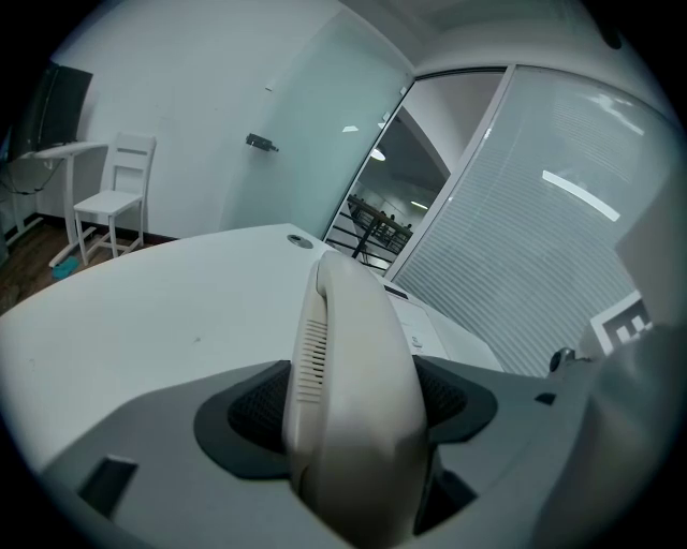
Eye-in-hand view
**Question:** The surface at <433, 277> — depth? (in metres)
**Answer:** It's roughly 0.694 metres from the lens.

**Question:** The surface at <203, 278> — depth? (in metres)
**Answer:** 0.154 metres.

**Question:** I'm wondering how far the surface at <433, 277> is from the surface at <254, 221>. (in metres)
**Answer:** Roughly 1.284 metres.

